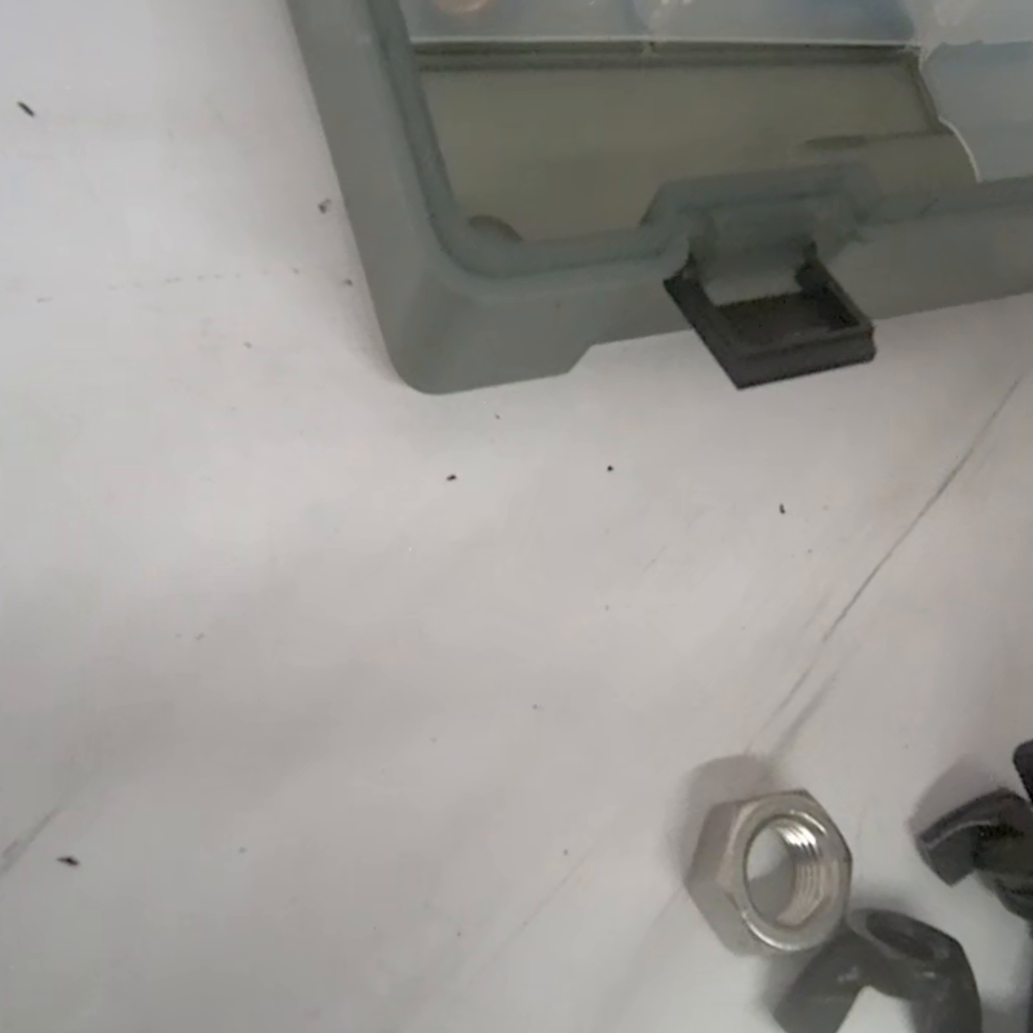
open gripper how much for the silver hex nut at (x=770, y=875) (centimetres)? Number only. 2.8
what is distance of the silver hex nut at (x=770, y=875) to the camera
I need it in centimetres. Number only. 17.2
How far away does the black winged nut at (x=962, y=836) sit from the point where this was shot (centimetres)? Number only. 19.4
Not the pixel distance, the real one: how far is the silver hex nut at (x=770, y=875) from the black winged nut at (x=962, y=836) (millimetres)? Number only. 45
